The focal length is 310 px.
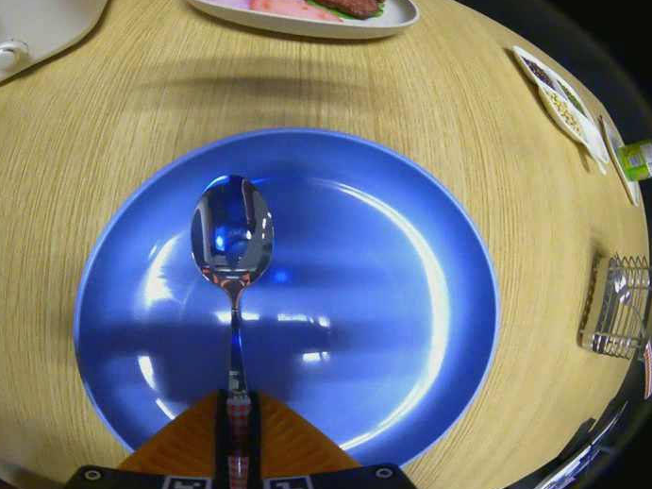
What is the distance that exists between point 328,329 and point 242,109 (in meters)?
0.150

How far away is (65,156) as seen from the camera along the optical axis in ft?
0.446

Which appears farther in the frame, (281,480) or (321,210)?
(321,210)

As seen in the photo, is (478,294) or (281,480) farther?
(478,294)

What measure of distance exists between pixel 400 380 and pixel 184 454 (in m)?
0.122

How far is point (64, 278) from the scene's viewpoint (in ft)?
0.420

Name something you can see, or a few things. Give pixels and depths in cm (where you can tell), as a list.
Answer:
- round blue plate (402,298): 16.0 cm
- round wooden table (6,204): 12.1 cm
- spoon (232,237): 12.4 cm
- wire cutlery holder (621,306)
- white toaster (20,8)
- green-labelled bottle (643,159)

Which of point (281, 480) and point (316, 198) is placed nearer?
point (281, 480)

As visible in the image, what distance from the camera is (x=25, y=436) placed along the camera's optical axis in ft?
0.323

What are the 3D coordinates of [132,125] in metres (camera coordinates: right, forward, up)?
(-0.110, 0.148, 0.088)

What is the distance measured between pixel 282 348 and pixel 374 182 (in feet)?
0.345

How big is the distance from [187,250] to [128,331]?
0.182ft

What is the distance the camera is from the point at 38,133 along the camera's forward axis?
5.18 inches

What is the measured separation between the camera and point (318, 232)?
153mm

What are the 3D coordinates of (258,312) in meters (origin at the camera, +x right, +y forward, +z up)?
(-0.032, 0.144, -0.038)

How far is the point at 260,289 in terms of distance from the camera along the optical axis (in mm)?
145

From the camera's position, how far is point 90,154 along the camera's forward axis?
14.0 cm

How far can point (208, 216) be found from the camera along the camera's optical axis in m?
0.123
